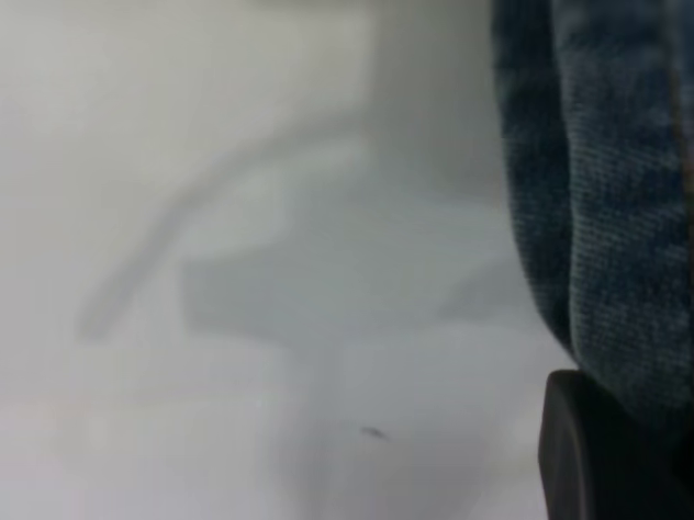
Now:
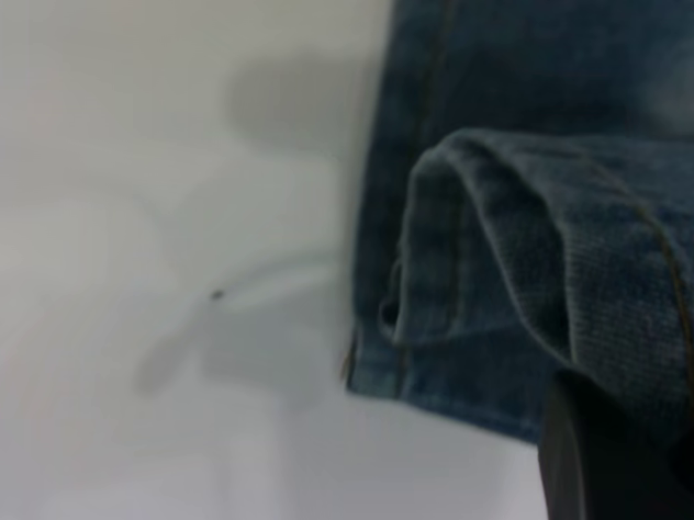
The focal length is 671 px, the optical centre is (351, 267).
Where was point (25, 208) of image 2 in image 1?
out of view
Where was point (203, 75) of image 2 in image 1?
out of view
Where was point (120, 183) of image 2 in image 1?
out of view
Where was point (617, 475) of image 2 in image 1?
on the gripper
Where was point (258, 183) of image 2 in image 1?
out of view
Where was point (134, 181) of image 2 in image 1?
out of view
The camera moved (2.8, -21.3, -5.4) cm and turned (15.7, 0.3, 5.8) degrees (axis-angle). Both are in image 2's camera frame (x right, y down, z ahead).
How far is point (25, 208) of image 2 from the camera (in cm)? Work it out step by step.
Match in image 1: out of view, so can't triangulate
Depth by eye ≈ 20.7 cm
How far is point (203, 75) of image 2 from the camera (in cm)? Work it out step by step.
Match in image 1: out of view, so can't triangulate
Depth by eye ≈ 21.5 cm
